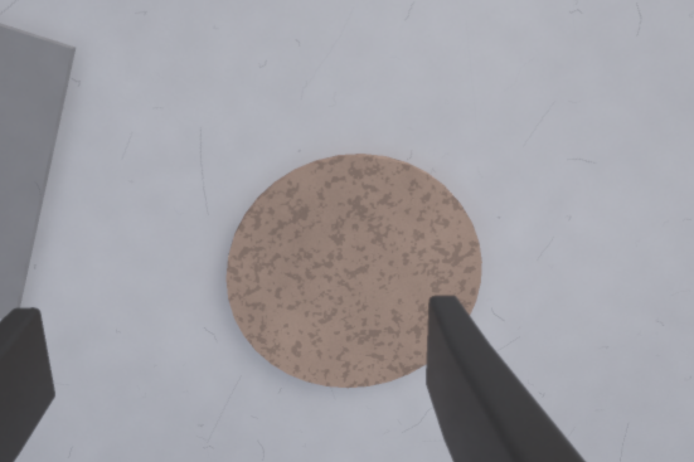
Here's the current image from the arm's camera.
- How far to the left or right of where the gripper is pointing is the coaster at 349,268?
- 31 mm to the right
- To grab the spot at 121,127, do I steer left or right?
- left
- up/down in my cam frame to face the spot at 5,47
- up
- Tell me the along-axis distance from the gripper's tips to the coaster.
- 76 mm
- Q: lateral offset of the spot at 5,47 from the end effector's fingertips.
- 74 mm to the left
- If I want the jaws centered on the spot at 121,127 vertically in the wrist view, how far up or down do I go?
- 33 mm up
